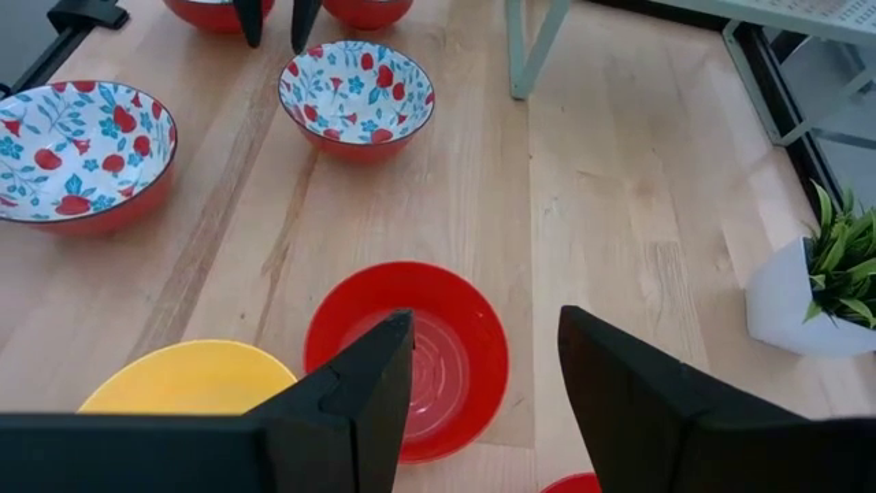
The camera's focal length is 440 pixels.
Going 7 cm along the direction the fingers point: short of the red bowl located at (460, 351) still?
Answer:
yep
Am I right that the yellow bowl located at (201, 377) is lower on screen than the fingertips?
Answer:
yep
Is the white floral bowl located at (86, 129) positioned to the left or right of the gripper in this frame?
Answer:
left
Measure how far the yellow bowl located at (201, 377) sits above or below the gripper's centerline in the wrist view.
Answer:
down by 10.0 cm
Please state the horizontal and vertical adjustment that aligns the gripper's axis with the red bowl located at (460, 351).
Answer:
right by 0.3 cm, down by 11.3 cm
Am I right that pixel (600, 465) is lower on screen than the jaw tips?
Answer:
yep
